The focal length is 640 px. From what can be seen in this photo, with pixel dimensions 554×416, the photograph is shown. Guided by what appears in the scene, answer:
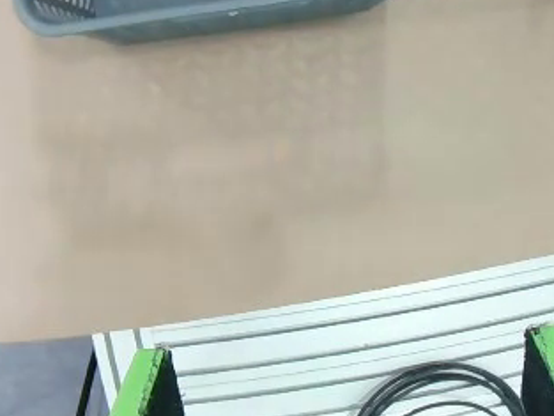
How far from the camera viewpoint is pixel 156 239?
436mm

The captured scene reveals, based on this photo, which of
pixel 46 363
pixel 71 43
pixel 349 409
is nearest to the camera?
pixel 71 43

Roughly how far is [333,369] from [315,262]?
0.198 m

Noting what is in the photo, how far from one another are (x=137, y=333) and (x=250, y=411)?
13.1cm

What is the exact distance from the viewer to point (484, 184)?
1.424 ft

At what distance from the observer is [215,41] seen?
0.418 metres

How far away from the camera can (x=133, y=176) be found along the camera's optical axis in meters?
0.430

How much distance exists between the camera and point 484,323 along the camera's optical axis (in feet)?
1.951

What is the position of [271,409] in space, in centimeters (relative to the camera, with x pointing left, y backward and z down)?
(0.7, -60.2, 19.6)

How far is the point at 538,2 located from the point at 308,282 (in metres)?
0.260

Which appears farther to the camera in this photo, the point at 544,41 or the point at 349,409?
the point at 349,409

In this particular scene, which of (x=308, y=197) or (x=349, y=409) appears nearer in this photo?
(x=308, y=197)

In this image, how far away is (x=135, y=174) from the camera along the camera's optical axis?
430 mm

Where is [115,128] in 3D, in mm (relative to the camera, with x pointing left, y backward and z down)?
(110, -426, -53)

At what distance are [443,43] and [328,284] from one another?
0.185 metres

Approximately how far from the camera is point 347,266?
1.443ft

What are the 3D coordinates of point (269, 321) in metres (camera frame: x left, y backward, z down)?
(0.007, -0.590, 0.105)

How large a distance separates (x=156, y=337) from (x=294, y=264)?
0.706ft

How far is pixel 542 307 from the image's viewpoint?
594mm

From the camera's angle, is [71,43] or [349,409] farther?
[349,409]

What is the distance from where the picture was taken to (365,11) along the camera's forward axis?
41.6 centimetres

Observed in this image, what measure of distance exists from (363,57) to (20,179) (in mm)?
255

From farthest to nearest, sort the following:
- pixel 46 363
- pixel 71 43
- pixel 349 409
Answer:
pixel 46 363, pixel 349 409, pixel 71 43
